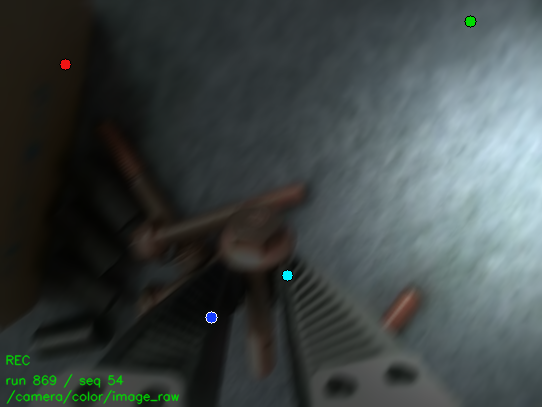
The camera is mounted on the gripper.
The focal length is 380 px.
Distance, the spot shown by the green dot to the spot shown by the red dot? 15.3 cm
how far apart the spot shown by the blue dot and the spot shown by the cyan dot 2.6 cm
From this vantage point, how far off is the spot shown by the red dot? 14.6 cm
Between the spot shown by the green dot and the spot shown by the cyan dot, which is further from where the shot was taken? the spot shown by the green dot
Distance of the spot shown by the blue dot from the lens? 9.6 cm
